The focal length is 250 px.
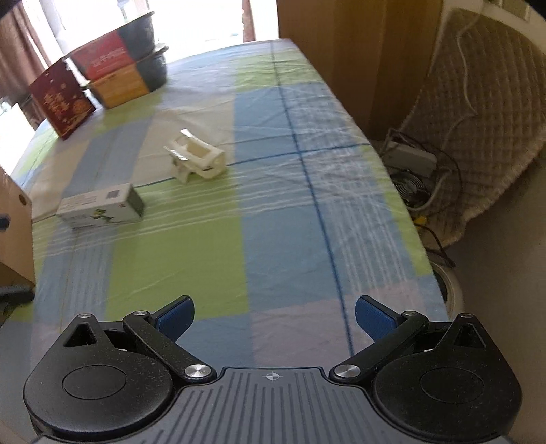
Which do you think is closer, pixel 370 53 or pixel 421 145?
pixel 370 53

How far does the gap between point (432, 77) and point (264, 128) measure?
0.609 meters

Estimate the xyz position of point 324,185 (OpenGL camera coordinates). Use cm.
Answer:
(5.5, 5.3, -26.3)

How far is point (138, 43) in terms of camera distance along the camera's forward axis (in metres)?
0.313

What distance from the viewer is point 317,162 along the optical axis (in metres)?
0.281

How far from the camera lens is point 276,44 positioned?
0.488 metres

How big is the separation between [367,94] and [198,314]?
813 mm

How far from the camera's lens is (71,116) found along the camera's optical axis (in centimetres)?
38.5

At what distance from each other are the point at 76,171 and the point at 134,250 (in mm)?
241

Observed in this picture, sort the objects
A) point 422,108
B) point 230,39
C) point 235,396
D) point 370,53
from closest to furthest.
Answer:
point 235,396 < point 370,53 < point 422,108 < point 230,39

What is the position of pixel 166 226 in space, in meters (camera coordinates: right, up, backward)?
(-0.113, 0.010, -0.256)

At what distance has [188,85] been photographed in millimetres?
414

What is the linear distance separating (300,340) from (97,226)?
273 mm

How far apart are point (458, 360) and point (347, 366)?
0.111ft

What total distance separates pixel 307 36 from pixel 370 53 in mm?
202

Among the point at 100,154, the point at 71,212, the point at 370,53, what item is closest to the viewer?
the point at 71,212

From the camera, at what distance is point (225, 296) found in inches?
8.39

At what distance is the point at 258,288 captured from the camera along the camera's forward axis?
21.5cm

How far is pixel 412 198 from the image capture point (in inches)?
23.38

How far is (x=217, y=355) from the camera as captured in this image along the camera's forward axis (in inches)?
7.39

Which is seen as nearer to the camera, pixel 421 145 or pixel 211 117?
pixel 211 117

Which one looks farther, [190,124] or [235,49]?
[235,49]

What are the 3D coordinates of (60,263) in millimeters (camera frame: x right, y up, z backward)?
(-275, -36, -246)
